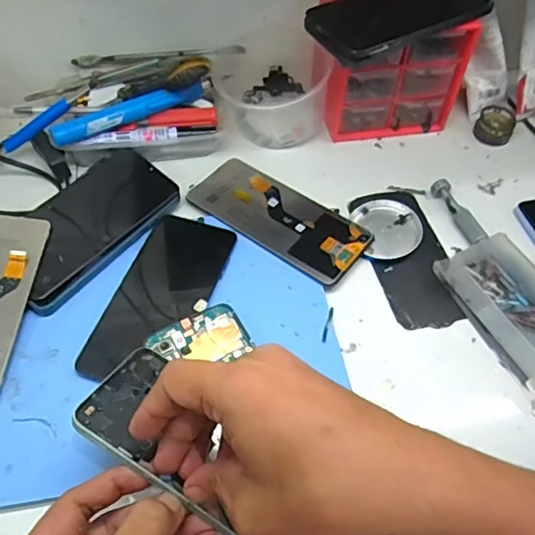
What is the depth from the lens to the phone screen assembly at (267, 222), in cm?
47.7
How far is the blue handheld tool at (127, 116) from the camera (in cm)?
50.3
